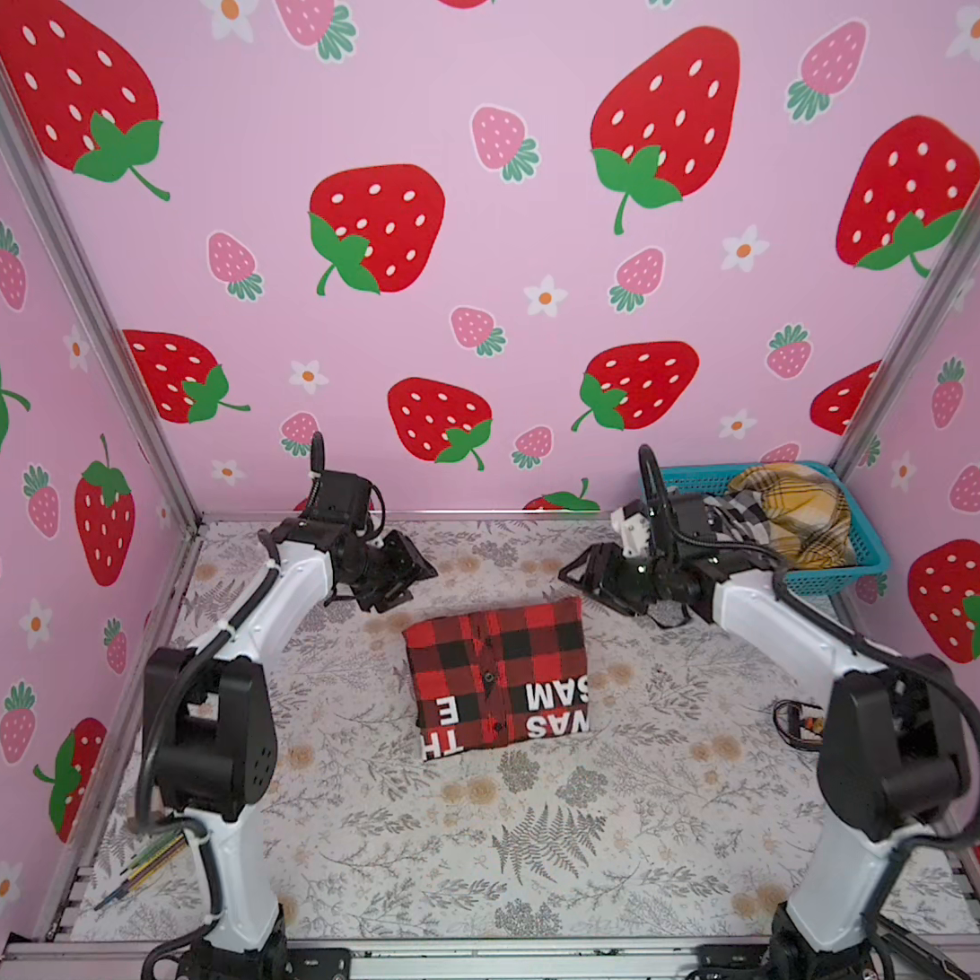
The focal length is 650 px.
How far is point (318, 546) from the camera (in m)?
0.670
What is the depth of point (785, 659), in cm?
59.7
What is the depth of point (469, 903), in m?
0.813
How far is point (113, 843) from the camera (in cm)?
86.0
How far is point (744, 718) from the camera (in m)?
0.969
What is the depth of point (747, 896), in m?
0.819
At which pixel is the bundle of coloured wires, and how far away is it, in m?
(149, 869), 0.828 m
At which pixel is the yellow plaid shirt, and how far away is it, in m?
(805, 511), 1.096 m
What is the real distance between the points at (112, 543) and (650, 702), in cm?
86.7
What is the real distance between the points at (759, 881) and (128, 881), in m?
0.793
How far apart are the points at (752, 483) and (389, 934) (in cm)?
92.1
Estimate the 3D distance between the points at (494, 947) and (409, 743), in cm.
28.6
